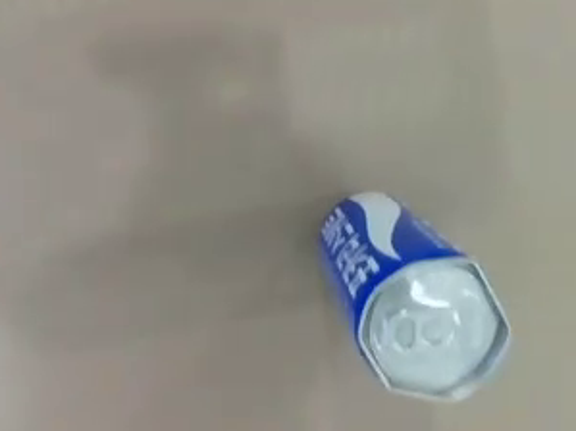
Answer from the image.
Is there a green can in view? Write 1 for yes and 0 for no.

0

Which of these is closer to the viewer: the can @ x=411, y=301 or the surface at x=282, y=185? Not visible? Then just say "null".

can @ x=411, y=301

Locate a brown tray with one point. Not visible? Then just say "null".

null

